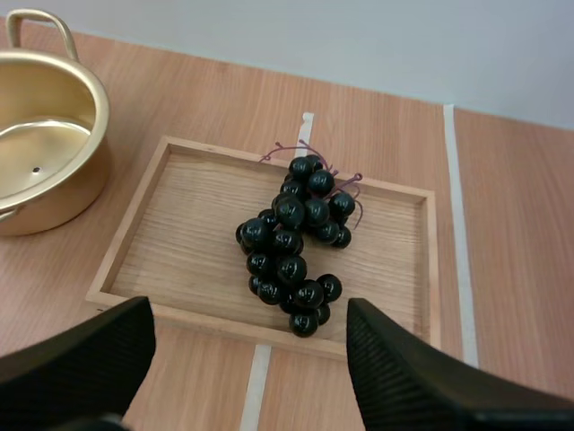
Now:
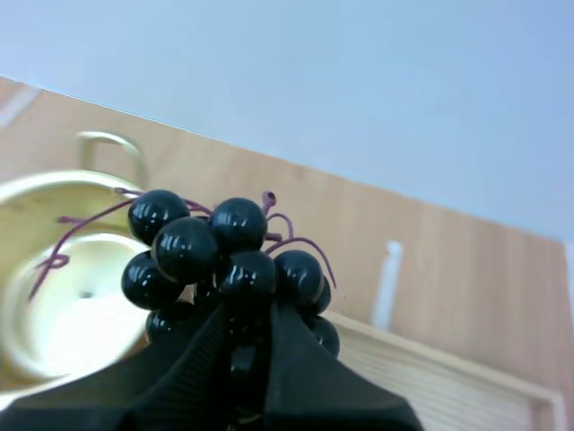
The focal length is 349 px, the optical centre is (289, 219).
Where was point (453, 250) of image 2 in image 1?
[356, 115]
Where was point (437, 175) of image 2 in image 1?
[336, 52]
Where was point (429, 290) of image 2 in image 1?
[338, 144]
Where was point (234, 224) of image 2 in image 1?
moved
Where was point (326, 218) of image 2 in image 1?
[249, 99]
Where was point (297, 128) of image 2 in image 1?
[214, 20]
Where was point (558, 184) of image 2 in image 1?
[426, 45]
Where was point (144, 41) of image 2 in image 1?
out of view
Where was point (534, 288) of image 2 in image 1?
[420, 136]
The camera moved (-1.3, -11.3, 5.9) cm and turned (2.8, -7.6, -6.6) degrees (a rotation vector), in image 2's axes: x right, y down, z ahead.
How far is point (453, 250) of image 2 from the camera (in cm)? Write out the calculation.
In image 1: (356, 115)
Lens distortion: small
With the camera's turn undone = (356, 115) rotated by (-2.8, 7.6, 6.6) degrees = (415, 141)
Shift in y = 141 - 250 = -109 px
Pixels from centre = 141 - 219 = -78 px
Depth = (focal length * move down - pixels from centre * move ahead) / shift = (349 * (-11.3) - (-78) * 5.9) / (-109) = (-3943.7 - (-460.2)) / (-109) = -3483.5 / (-109) = 32.0 cm
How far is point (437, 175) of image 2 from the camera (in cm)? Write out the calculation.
In image 1: (336, 52)
Lens distortion: small
With the camera's turn undone = (336, 52) rotated by (-2.8, 7.6, 6.6) degrees = (401, 77)
Shift in y = 77 - 175 = -98 px
Pixels from centre = 77 - 219 = -142 px
Depth = (focal length * move down - pixels from centre * move ahead) / shift = (349 * (-11.3) - (-142) * 5.9) / (-98) = (-3943.7 - (-837.8)) / (-98) = -3105.9 / (-98) = 31.7 cm
